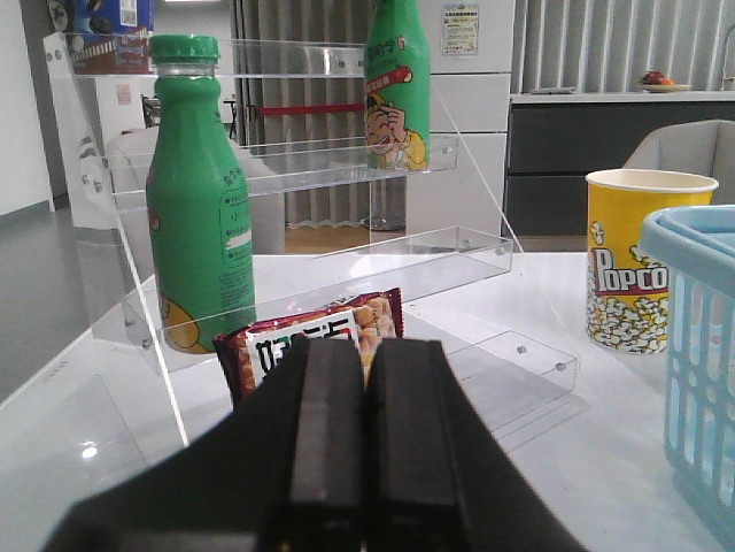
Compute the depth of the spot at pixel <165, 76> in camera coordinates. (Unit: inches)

13.5 in.

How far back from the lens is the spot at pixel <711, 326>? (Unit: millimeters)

330 mm.

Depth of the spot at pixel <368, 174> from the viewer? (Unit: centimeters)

52.7 cm.

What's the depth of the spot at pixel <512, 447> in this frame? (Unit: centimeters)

44.5 cm.

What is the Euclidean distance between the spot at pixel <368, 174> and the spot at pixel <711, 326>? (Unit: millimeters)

303 mm.

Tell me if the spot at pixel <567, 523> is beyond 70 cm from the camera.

No.

